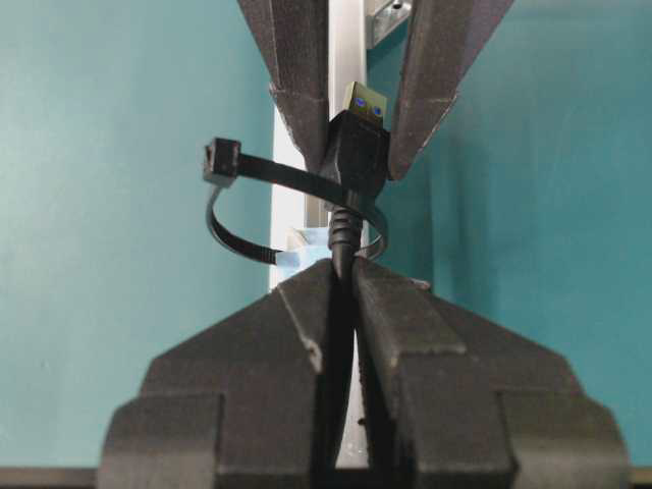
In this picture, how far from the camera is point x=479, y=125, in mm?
about 235 millimeters
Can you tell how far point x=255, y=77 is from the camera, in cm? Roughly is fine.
about 25 centimeters
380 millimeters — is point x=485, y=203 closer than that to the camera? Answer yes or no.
yes
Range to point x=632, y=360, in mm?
about 204 millimeters
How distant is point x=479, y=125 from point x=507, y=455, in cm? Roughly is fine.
about 18 centimeters
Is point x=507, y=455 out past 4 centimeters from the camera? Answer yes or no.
yes
